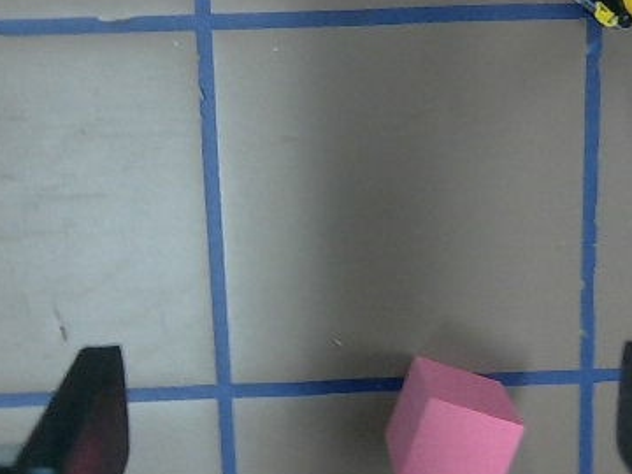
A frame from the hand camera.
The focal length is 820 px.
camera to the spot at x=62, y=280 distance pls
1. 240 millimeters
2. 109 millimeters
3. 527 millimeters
3
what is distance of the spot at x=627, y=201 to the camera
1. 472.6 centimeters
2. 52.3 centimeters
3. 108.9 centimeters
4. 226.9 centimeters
2
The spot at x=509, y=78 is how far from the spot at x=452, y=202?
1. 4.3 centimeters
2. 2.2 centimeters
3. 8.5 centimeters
3
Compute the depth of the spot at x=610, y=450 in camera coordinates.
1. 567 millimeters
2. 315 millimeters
1
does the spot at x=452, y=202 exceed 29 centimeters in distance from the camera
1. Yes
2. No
1
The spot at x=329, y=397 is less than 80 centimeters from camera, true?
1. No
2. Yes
2
